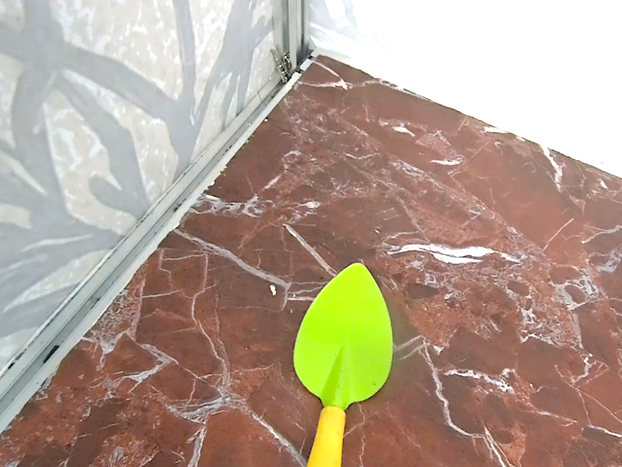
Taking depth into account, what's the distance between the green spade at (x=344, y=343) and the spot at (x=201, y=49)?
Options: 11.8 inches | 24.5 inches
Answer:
11.8 inches
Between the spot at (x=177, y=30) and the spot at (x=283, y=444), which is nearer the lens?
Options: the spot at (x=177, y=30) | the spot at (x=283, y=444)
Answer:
the spot at (x=283, y=444)
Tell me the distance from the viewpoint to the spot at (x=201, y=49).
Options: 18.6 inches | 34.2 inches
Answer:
18.6 inches
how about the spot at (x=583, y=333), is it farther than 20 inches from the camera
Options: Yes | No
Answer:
No
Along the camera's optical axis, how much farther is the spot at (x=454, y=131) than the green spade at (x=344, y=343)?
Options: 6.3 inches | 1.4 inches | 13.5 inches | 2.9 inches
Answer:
6.3 inches
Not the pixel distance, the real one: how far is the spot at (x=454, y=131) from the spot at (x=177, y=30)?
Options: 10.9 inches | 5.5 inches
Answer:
10.9 inches
